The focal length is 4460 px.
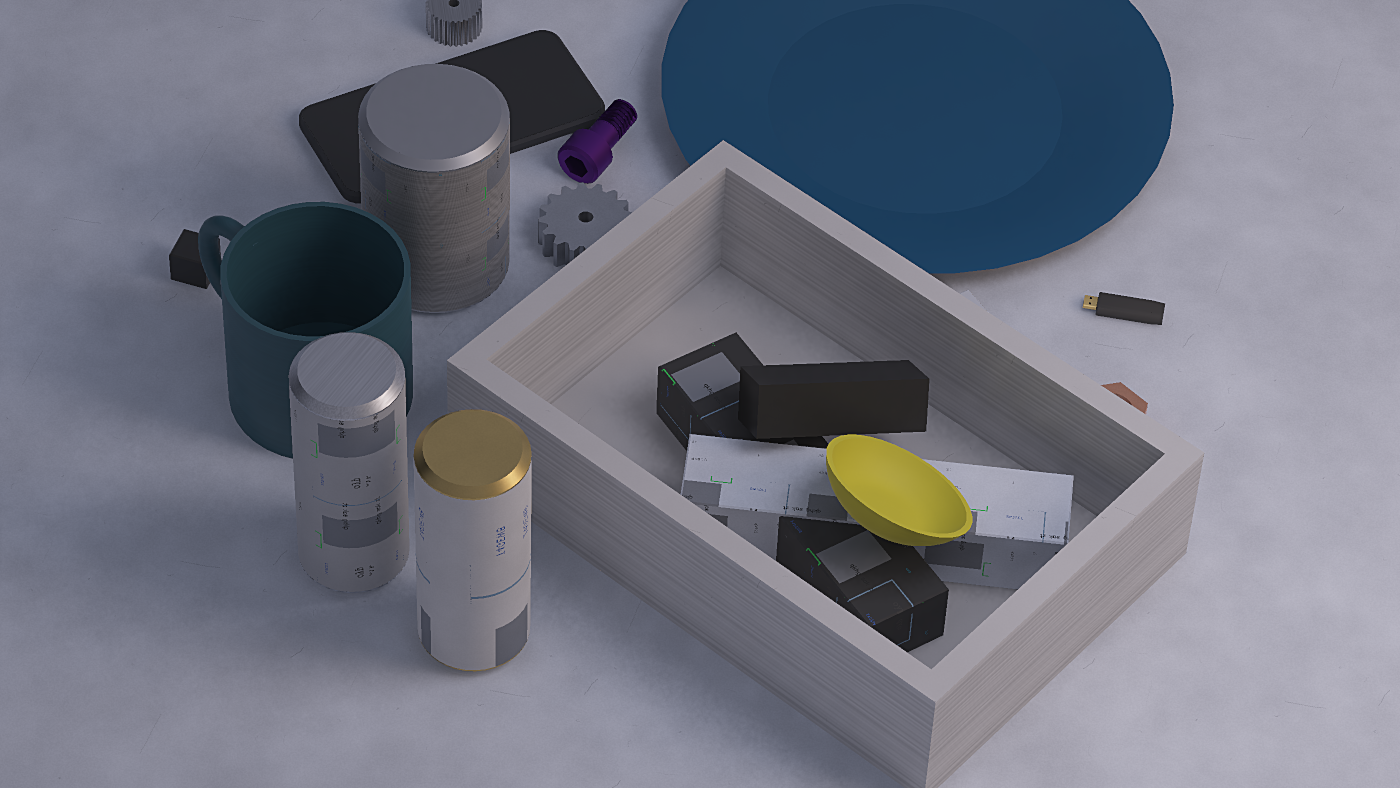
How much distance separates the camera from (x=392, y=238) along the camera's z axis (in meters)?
2.150

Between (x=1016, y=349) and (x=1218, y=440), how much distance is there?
0.131 meters

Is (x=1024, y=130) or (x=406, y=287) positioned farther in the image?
(x=1024, y=130)

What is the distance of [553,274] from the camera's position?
225.7cm

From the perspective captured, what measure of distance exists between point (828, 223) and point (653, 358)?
0.114m

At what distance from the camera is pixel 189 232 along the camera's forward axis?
7.351 ft

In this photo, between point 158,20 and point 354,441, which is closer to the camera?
point 354,441

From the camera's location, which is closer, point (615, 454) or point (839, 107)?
point (615, 454)

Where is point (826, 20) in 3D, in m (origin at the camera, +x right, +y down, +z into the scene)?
(0.068, -0.199, 2.379)

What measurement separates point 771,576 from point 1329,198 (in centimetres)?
44.2

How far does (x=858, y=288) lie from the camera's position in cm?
218.8

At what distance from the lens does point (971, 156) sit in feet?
7.597

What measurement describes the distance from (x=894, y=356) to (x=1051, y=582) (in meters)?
0.203

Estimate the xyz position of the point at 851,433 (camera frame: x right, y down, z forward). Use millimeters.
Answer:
(72, 19, 2128)

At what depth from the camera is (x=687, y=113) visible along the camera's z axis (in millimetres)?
2311

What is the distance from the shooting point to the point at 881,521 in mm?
2051

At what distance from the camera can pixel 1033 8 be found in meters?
2.382
